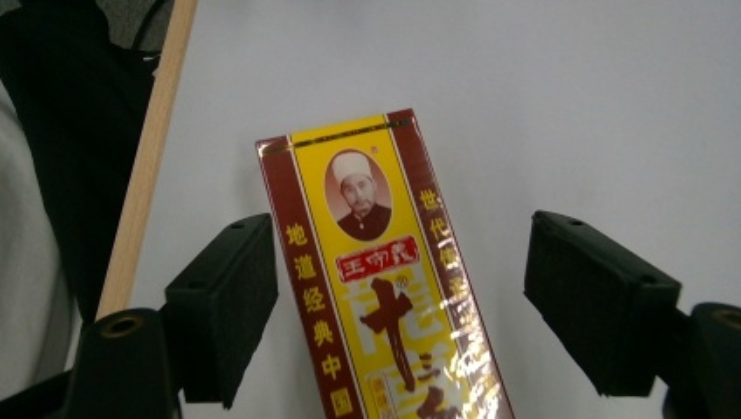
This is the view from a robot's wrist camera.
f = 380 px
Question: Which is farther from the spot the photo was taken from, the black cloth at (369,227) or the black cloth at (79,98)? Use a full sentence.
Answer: Between the black cloth at (369,227) and the black cloth at (79,98), the greater distance from the camera belongs to the black cloth at (79,98).

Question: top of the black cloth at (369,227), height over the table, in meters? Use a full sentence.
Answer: The top of the black cloth at (369,227) is 0.025 metres above the table.

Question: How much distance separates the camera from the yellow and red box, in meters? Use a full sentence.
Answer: The range from the camera to the yellow and red box is 0.128 metres.

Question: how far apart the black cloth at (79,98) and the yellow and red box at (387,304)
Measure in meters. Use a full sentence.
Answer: The distance of the black cloth at (79,98) from the yellow and red box at (387,304) is about 0.208 metres.

